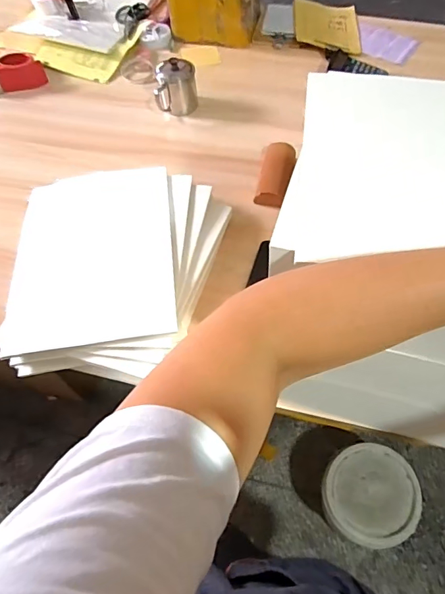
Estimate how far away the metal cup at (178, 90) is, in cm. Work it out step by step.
Edges: (175, 57), (175, 116)
Physical size ≈ 14.1 cm
Size in pixels = 116 − 57 = 59 px
Focal length ≈ 440 px
Distance from the camera = focal length × physical size ÷ size in pixels = 440 × 14.1 ÷ 59 = 105.2 cm
